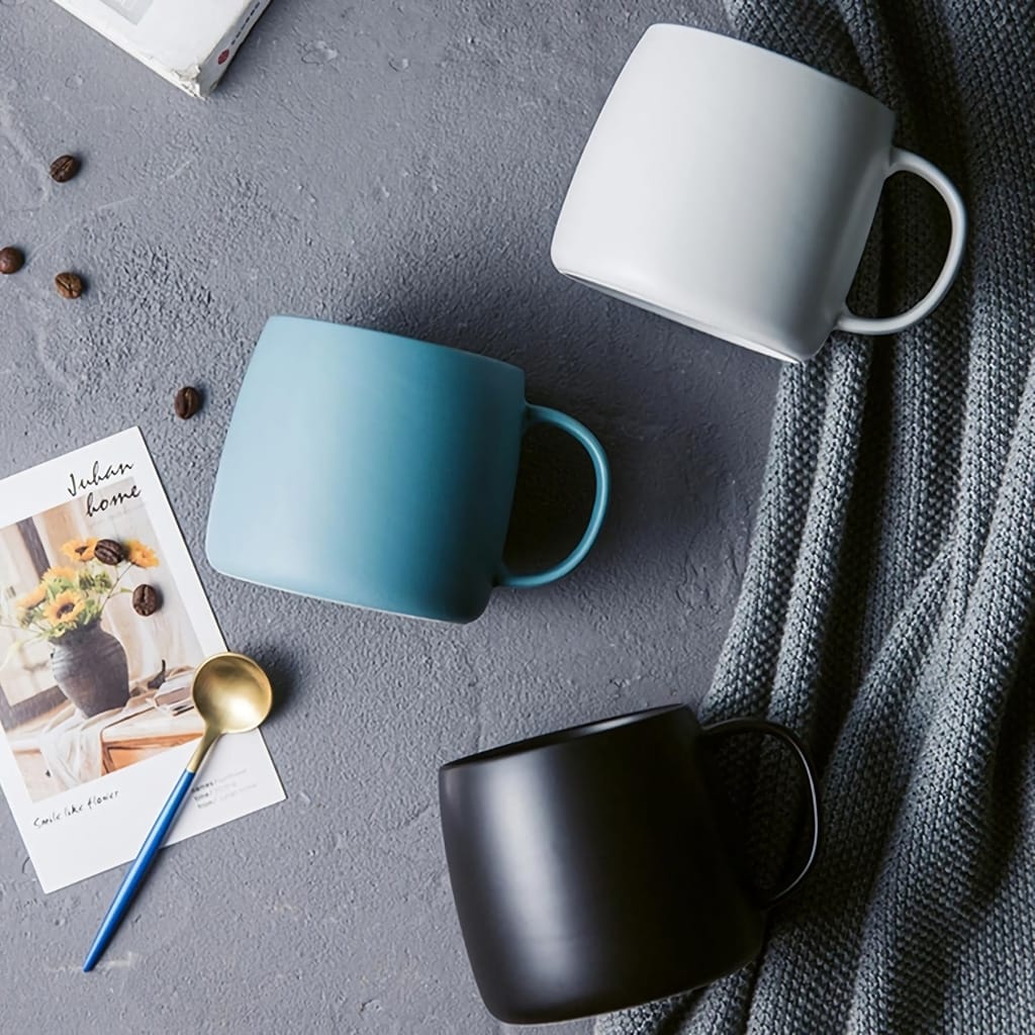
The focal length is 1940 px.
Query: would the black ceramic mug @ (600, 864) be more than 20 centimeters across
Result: no
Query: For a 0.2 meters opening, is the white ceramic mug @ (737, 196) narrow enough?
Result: yes
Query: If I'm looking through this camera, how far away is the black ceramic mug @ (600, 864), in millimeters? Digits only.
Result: 593
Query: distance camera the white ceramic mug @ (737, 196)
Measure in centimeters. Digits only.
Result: 60.3
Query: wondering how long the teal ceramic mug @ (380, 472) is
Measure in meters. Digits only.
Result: 0.125
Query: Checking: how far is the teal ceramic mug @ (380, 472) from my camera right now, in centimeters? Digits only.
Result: 62.2
